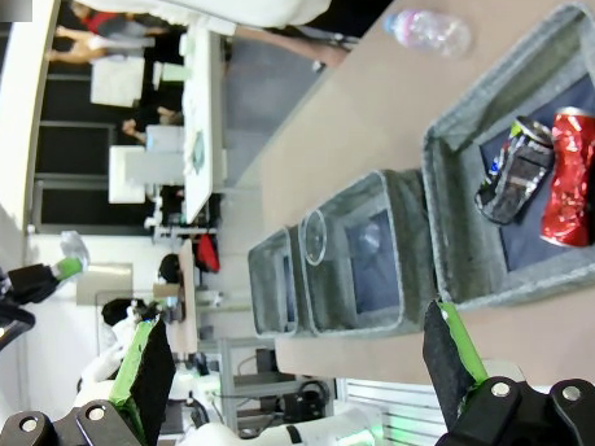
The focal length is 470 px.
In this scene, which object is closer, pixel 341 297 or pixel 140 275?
pixel 341 297

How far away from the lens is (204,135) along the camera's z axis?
2.16 meters

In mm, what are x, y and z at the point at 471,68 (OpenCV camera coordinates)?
(226, -197, 567)

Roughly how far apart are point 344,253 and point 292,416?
6.644 ft

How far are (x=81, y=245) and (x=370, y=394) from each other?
751 millimetres

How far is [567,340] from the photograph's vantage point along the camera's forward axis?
1.416 feet

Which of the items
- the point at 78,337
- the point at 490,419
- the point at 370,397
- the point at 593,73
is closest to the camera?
the point at 490,419

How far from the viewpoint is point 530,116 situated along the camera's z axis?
0.47m

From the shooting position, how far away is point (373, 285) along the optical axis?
2.573ft

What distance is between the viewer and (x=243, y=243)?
427.5cm

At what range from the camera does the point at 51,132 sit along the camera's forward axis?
6186 mm

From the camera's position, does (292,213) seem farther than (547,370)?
Yes

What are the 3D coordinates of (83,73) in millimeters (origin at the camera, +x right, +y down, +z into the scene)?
(-3269, -2269, 6542)

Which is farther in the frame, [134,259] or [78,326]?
[134,259]

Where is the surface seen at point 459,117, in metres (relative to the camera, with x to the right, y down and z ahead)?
(0.183, -0.117, 0.508)

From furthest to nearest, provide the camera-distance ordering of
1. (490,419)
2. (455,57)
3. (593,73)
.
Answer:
(455,57)
(593,73)
(490,419)

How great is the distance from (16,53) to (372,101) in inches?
285.62

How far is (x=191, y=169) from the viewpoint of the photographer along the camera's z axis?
2379mm

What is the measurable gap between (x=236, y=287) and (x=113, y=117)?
3.77 m

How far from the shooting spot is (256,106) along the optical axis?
4.28 metres

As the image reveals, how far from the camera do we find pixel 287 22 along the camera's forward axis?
881mm

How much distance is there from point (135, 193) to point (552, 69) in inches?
226.30

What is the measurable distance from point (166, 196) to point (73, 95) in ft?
7.91
